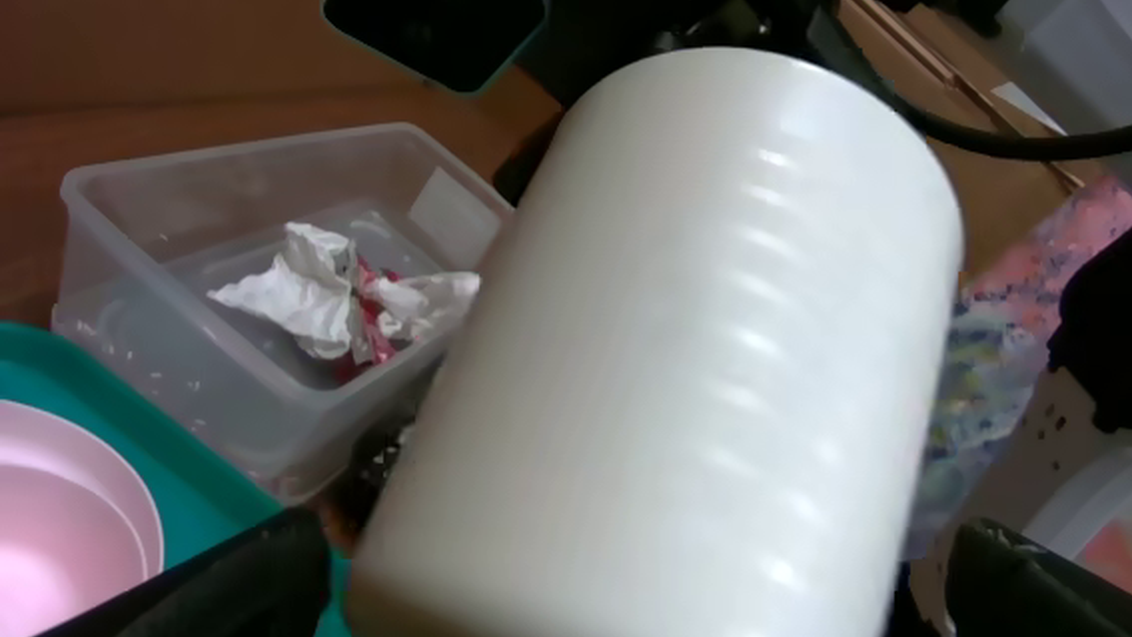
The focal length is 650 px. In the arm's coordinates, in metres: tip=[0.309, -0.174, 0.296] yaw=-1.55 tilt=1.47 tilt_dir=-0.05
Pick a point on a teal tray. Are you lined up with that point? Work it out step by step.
Teal tray: at (210, 502)
Spot straight below the gripper: (634, 542)
Gap right in the picture ~ -0.081 m
Gap up in the picture ~ 0.183 m
Picture right, in the arm's axes = (cos(yaw), sin(yaw)) = (cos(-1.55), sin(-1.55)) = (0.021, -1.000)
Picture up, in the arm's axes = (-sin(yaw), cos(yaw)) = (1.000, 0.021)
Move = gap right * picture right + gap up * picture up = -0.081 * (0.021, -1.000) + 0.183 * (1.000, 0.021) = (0.181, 0.085) m
Target = tip + move = (0.309, -0.174) + (0.181, 0.085) = (0.490, -0.089) m
Distance to move = sqrt(0.181**2 + 0.085**2) = 0.200 m
Lined up (within 0.02 m)? 0.200 >= 0.02, so no
